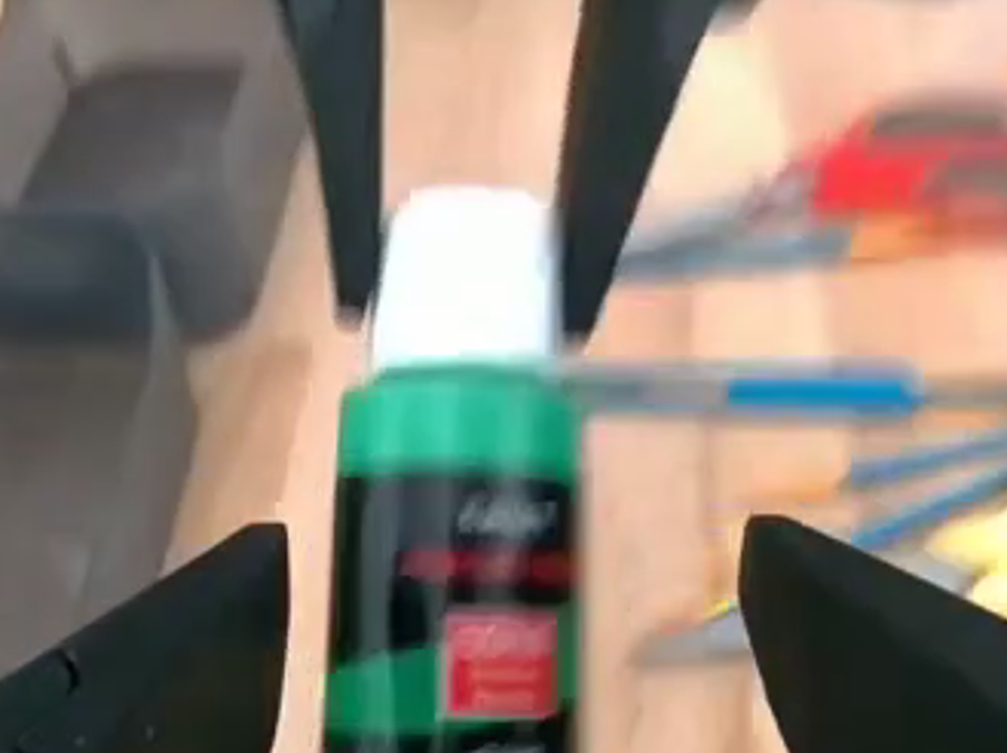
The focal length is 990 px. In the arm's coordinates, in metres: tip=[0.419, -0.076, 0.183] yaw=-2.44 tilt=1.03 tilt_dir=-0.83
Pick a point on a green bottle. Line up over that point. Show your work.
Green bottle: pixel (454, 613)
Going straight down, the gripper lands at: (509, 562)
Gap right in the image ≈ -0.007 m
Gap up in the image ≈ -0.006 m
Image right, in the arm's axes = (cos(yaw), sin(yaw)) = (cos(-2.44), sin(-2.44)) = (-0.764, -0.645)
Image up, in the arm's axes = (-sin(yaw), cos(yaw)) = (0.645, -0.764)
Move = gap right × image right + gap up × image up = -0.007 × (-0.764, -0.645) + (-0.006) × (0.645, -0.764) = (0.001, 0.009) m
New position = tip + move = (0.419, -0.076) + (0.001, 0.009) = (0.420, -0.067) m
Length of the move = √(0.001² + 0.009²) = 0.009 m
Already lined up (within 0.02 m)? 0.009 < 0.02, so yes
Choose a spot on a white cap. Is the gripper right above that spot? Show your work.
White cap: pixel (466, 292)
Going straight down, the gripper lands at: (509, 562)
Gap right in the image ≈ -0.004 m
Gap up in the image ≈ 0.032 m
Image right, in the arm's axes = (cos(yaw), sin(yaw)) = (cos(-2.44), sin(-2.44)) = (-0.764, -0.645)
Image up, in the arm's axes = (-sin(yaw), cos(yaw)) = (0.645, -0.764)
Move = gap right × image right + gap up × image up = -0.004 × (-0.764, -0.645) + 0.032 × (0.645, -0.764) = (0.024, -0.022) m
New position = tip + move = (0.419, -0.076) + (0.024, -0.022) = (0.443, -0.098) m
Length of the move = √(0.024² + (-0.022)²) = 0.033 m
Lined up (within 0.02 m)? 0.033 ≥ 0.02, so no
